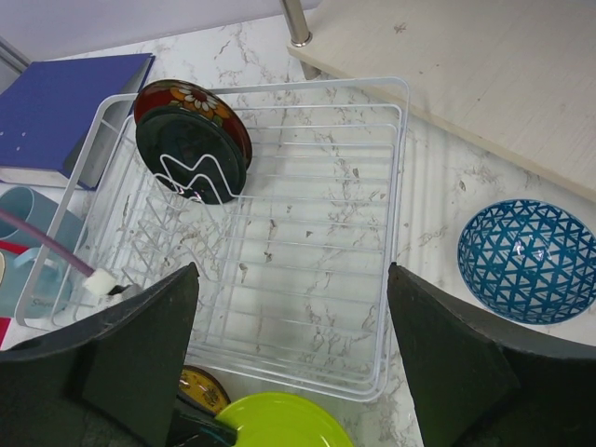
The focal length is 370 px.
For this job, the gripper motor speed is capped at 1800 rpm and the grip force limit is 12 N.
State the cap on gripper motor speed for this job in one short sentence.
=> The gripper motor speed is capped at 1800 rpm.
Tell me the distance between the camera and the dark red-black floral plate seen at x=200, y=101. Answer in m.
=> around 0.405m
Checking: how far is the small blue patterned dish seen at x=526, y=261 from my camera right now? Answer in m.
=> around 0.367m
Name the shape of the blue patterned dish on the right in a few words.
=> Round, like a circle
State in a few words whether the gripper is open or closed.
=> It is open
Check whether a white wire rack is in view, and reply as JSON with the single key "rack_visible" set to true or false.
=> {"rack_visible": true}
